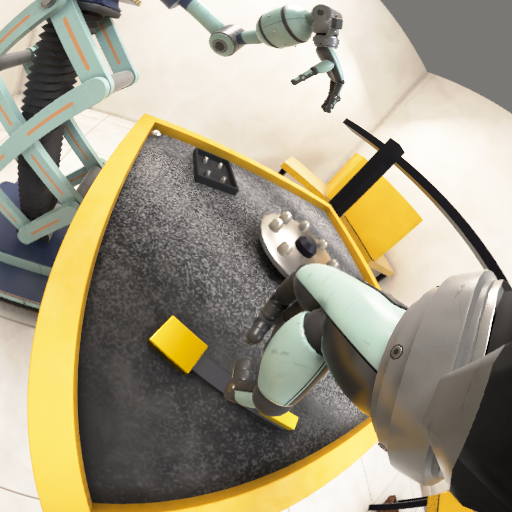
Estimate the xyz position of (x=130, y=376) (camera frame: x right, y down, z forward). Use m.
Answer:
(-0.113, 0.109, 0.157)

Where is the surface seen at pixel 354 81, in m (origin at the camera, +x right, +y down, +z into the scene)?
(1.058, -1.875, 1.695)

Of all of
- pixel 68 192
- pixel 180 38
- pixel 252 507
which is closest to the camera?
pixel 252 507

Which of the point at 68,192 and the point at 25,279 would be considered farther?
the point at 25,279

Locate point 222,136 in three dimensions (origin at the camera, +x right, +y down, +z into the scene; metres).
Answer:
(-0.344, -1.228, 2.035)

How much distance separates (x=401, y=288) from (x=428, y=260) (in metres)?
0.357

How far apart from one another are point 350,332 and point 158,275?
0.764ft

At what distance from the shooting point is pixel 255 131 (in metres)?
2.063

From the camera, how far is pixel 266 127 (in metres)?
2.047

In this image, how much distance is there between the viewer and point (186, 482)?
11.4 cm

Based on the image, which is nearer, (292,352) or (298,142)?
(292,352)

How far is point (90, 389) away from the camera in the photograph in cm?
12.7

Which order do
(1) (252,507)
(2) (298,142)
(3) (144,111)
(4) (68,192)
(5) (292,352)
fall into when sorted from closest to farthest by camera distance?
1. (5) (292,352)
2. (1) (252,507)
3. (4) (68,192)
4. (3) (144,111)
5. (2) (298,142)

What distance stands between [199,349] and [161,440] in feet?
0.331

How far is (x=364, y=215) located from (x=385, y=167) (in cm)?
96.1

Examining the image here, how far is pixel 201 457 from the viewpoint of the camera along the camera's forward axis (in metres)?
0.140

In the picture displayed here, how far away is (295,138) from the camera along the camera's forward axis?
2204mm

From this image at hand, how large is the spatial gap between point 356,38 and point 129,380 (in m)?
2.795

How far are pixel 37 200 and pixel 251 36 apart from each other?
2.440 ft

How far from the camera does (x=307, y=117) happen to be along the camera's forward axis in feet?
6.612

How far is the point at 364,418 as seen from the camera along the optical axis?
0.897 ft

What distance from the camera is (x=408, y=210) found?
1289 millimetres

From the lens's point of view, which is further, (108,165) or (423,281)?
(423,281)
